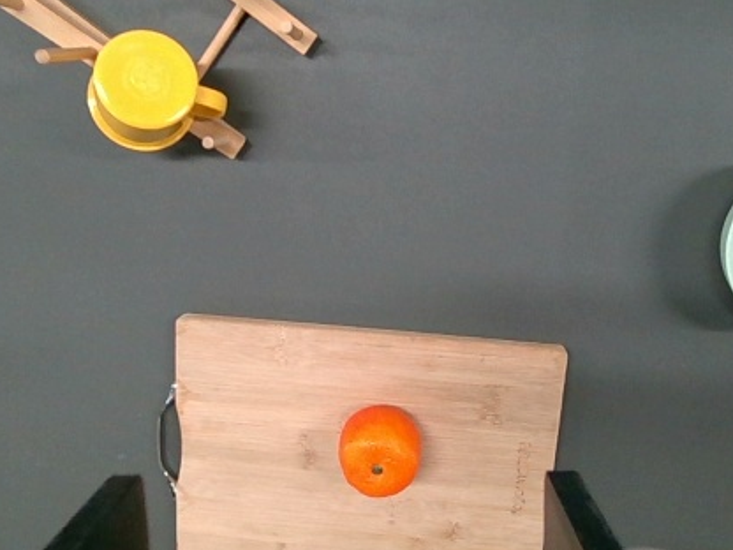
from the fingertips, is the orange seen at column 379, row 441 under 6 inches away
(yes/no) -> no
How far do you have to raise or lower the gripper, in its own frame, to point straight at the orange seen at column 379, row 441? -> down: 4.4 inches
